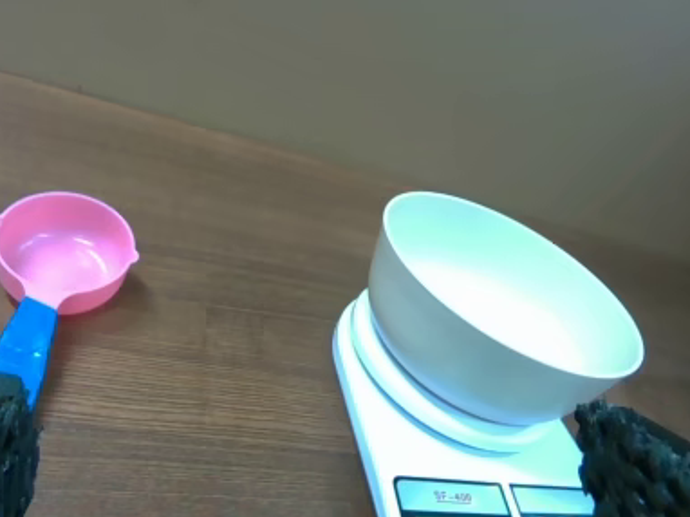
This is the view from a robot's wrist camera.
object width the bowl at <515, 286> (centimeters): 13.4
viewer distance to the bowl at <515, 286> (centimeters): 41.5
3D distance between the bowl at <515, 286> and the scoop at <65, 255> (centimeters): 29.8
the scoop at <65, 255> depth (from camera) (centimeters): 34.8
